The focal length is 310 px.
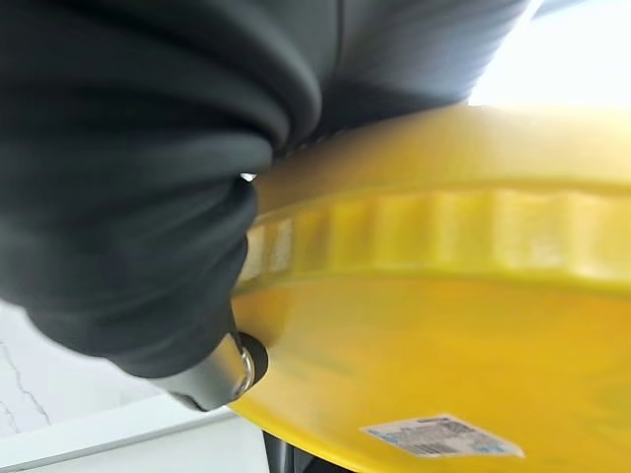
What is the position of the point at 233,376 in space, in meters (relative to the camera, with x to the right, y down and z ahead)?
(-0.022, 0.041, 0.101)

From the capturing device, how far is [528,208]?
6.2 cm

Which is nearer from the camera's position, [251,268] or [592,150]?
[592,150]

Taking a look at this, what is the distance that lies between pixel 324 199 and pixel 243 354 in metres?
0.062

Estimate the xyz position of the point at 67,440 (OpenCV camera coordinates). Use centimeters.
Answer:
(-37.3, 30.4, 49.6)

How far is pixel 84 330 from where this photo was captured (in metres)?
0.065

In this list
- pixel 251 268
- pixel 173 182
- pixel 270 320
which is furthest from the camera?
pixel 270 320

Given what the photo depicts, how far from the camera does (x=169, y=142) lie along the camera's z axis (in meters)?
0.052

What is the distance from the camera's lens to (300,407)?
0.571 ft

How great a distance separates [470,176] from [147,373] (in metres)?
0.089

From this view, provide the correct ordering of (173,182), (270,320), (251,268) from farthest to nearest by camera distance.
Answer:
(270,320) → (251,268) → (173,182)

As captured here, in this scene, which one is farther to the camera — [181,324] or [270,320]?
[270,320]

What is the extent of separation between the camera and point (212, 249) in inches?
2.62

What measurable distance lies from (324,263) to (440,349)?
61mm

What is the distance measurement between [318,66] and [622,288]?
0.225ft

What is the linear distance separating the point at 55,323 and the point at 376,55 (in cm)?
8.7

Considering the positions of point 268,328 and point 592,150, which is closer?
point 592,150

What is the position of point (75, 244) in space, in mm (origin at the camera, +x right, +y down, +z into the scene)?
(-38, -1, 53)

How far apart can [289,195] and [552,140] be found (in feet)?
0.195

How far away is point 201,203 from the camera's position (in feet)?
0.201

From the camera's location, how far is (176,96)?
5.0 centimetres

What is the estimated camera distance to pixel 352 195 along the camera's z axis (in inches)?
2.95

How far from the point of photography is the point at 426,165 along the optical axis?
0.071m
